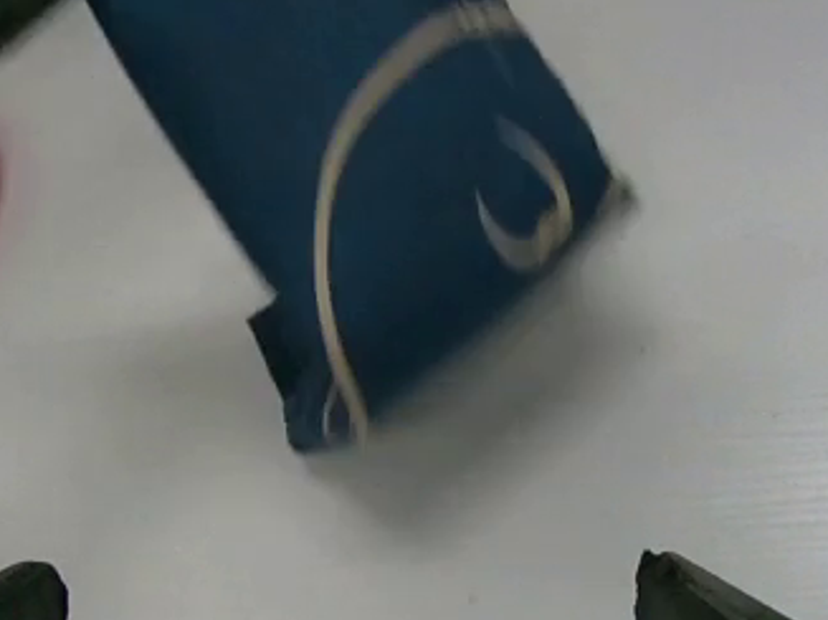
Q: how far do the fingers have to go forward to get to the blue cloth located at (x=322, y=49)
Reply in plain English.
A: 23.8 cm.
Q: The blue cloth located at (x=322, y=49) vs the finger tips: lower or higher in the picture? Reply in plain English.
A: The blue cloth located at (x=322, y=49) is higher in the picture.
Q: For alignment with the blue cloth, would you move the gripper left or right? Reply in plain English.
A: Left, no doubt.
